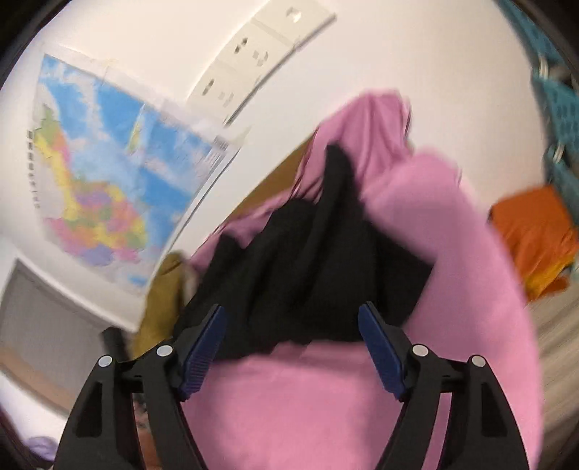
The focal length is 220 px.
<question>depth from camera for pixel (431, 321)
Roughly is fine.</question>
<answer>146 millimetres</answer>
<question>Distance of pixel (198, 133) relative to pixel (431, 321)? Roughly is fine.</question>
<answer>420 millimetres</answer>
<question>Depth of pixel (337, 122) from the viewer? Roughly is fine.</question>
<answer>312 millimetres</answer>
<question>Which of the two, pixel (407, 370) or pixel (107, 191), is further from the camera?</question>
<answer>pixel (107, 191)</answer>
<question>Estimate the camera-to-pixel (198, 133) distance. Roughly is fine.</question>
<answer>330 millimetres</answer>
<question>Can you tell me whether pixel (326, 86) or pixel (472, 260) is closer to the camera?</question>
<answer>pixel (472, 260)</answer>
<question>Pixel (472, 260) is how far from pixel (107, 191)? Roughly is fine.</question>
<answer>690 millimetres</answer>
